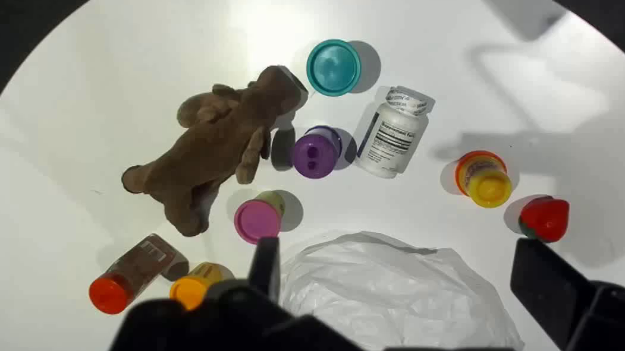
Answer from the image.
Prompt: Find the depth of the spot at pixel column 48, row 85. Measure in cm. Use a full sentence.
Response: Relative to the camera, the spot at pixel column 48, row 85 sits at a depth of 51.7 cm.

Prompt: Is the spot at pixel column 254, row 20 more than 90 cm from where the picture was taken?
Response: No.

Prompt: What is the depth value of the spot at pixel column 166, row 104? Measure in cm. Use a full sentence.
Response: The spot at pixel column 166, row 104 sits 49.9 cm from the camera.

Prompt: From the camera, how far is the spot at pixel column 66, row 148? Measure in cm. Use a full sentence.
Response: Measured from the camera, the spot at pixel column 66, row 148 is 53.7 cm away.

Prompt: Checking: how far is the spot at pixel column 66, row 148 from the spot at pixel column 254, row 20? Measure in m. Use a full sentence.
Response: The spot at pixel column 66, row 148 and the spot at pixel column 254, row 20 sit about 0.283 m from each other.

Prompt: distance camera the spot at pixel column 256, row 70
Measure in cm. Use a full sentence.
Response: The spot at pixel column 256, row 70 sits 47.1 cm from the camera.

